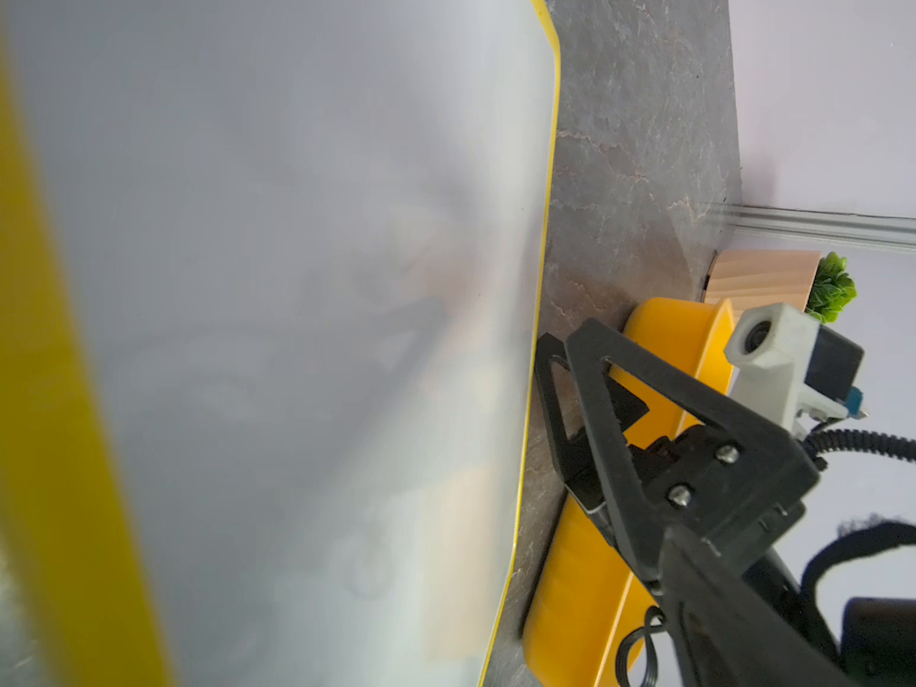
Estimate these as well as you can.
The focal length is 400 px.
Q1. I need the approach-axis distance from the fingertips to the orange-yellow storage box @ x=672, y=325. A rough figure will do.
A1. 22 centimeters

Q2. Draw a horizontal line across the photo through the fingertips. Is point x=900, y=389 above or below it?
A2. above

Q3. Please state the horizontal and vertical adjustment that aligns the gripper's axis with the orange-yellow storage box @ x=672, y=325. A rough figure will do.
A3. 15 centimeters to the right; 6 centimeters down

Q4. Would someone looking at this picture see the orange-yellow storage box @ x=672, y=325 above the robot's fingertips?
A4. yes

